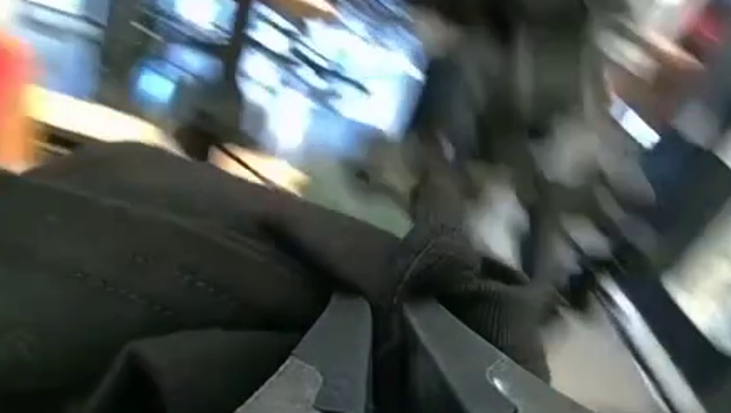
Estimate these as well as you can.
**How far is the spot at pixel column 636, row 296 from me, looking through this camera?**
around 263.0cm

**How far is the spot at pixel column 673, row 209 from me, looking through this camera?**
around 252.0cm

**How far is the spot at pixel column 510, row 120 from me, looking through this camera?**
around 34.5cm

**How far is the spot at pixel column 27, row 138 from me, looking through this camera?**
around 55.2cm

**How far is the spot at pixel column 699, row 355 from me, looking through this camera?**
around 227.5cm

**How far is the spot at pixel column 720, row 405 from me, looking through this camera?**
around 216.4cm

